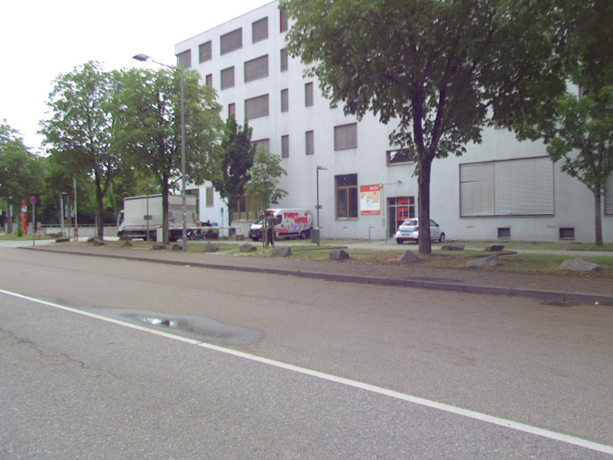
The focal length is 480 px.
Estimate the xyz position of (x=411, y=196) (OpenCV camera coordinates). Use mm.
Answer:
(7366, -2288, 33278)

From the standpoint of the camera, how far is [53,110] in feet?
102

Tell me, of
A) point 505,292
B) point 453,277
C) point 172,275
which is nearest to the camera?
point 505,292

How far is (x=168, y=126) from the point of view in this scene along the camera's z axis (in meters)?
27.4

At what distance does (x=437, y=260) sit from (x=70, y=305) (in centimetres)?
963

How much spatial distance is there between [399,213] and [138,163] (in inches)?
712

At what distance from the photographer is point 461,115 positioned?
16.6m

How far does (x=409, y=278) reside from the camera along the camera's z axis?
11.4 m

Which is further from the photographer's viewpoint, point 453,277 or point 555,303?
point 453,277

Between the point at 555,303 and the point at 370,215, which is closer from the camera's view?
the point at 555,303

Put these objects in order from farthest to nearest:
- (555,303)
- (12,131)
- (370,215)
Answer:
(12,131) > (370,215) > (555,303)

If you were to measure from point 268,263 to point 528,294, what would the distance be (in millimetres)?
9003

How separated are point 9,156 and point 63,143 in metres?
16.5

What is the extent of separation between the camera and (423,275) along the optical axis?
12031mm

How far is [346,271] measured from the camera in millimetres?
13583

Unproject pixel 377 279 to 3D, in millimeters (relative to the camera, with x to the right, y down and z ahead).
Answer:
(1722, 1161, 11559)

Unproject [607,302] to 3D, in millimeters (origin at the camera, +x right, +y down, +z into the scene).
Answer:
(5252, 1230, 8121)

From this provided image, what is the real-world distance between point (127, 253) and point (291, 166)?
20308 mm

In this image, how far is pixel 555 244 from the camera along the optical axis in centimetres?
2588

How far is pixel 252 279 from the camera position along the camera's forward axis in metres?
13.2

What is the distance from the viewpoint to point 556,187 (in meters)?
26.7

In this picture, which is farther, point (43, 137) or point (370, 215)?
point (370, 215)

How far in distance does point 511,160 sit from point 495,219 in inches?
144
